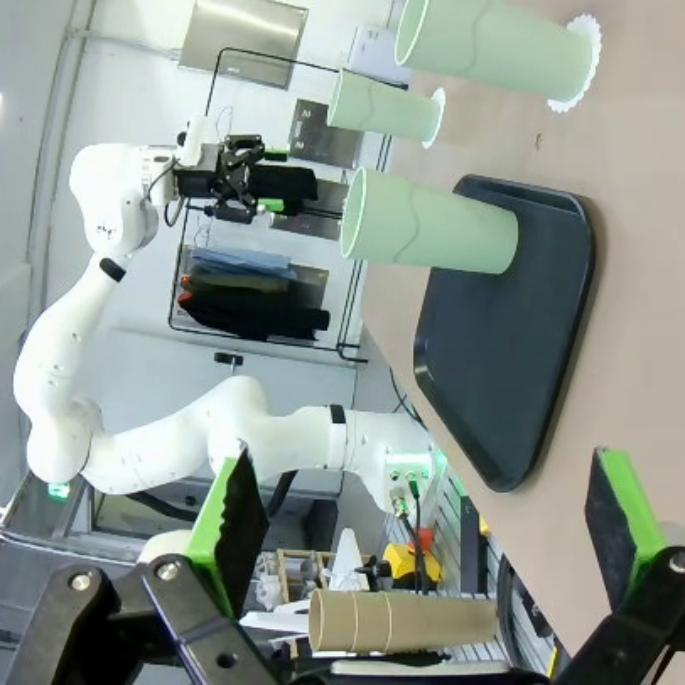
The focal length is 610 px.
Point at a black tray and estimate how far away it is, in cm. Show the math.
Pixel: (496, 334)
Edge pixels: (463, 450), (535, 188)
Size in pixels = sqrt((535 - 463)^2 + (450 - 188)^2) = 272 px
Real size: about 26.6 cm
Depth = focal length * real size / size in pixels = 610 * 26.6 / 272 = 59.7 cm
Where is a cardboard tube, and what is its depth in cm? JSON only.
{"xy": [350, 621], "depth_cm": 69.4}
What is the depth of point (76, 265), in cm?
386.1
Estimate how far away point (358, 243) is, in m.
0.533
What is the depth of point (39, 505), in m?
3.701
